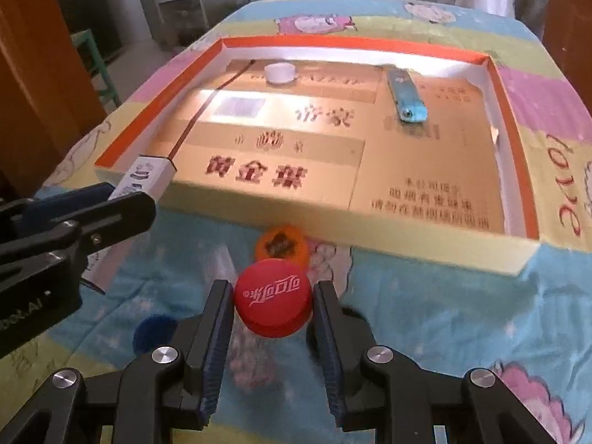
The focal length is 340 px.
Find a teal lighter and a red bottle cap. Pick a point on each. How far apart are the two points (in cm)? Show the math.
Teal lighter: at (411, 109), depth ≈ 24.0 cm
Red bottle cap: at (271, 295), depth ≈ 12.1 cm
Offset across the image ≈ 14.9 cm
Depth offset = 24.0 - 12.1 = 11.9 cm
Distance = sqrt(offset across the image^2 + depth offset^2) = sqrt(14.9^2 + 11.9^2) = 19.1 cm
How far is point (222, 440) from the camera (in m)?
0.129
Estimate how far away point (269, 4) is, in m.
0.562
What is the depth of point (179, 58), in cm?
42.7
